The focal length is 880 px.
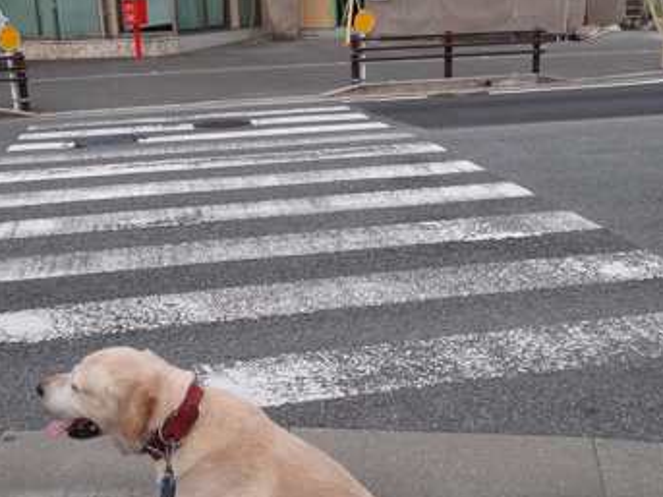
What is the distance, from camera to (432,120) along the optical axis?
42.9ft

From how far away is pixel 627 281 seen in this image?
593cm

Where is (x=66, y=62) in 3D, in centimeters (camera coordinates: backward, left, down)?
(-2586, 776, -542)

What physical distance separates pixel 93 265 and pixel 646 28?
98.0 feet

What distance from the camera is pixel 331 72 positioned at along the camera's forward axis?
816 inches

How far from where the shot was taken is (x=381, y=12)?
93.4 ft

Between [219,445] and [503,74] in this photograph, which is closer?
[219,445]

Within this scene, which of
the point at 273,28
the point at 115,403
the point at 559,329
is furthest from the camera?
the point at 273,28

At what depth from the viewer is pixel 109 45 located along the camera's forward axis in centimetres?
2692

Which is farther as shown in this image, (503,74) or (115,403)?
(503,74)

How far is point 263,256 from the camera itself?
661cm

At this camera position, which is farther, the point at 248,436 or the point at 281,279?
the point at 281,279

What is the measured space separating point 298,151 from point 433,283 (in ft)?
16.6

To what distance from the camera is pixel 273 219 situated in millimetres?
7581

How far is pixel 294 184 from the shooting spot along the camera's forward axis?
8.88 metres

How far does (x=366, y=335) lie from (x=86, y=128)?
30.8 feet

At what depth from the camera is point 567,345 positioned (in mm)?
4969

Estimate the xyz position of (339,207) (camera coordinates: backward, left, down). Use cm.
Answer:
(-793, -7, -36)

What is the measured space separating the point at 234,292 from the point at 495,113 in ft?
28.4

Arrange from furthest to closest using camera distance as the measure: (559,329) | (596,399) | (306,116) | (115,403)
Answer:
(306,116)
(559,329)
(596,399)
(115,403)

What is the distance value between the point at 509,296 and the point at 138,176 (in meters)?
5.07

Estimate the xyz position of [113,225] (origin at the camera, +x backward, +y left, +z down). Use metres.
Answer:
(-7.51, 1.88, -0.20)

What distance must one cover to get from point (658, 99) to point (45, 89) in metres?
12.5
